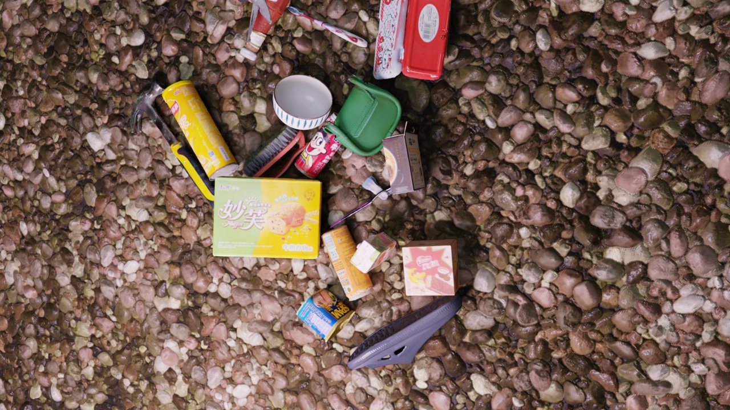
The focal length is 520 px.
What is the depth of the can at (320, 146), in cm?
105.1
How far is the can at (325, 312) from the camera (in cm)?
106.0
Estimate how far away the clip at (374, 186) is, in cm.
104.5
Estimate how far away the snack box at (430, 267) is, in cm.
99.6
